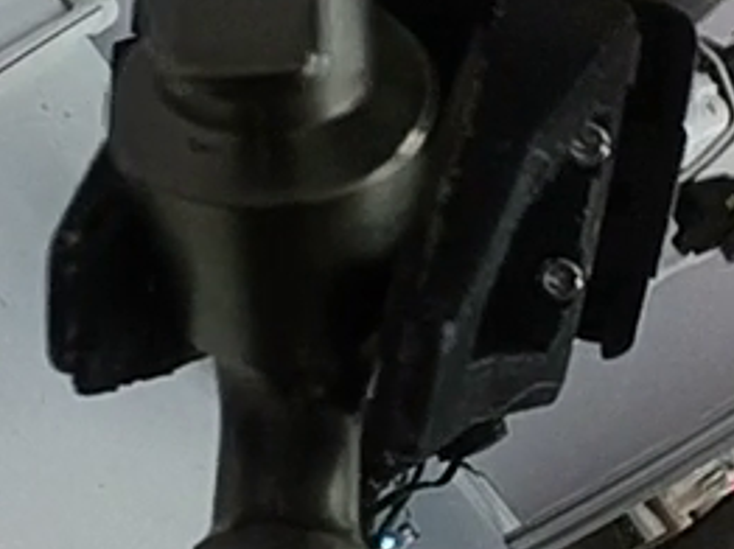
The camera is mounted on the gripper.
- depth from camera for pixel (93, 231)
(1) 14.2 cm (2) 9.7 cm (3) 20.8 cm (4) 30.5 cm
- 2
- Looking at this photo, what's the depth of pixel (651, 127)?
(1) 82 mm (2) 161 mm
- 2
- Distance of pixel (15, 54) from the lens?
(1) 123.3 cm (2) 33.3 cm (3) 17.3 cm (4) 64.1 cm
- 4
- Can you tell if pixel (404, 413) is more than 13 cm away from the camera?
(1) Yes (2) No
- 2
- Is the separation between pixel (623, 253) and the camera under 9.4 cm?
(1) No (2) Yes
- 1
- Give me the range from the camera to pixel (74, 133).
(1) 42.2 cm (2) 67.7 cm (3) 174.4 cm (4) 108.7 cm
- 2
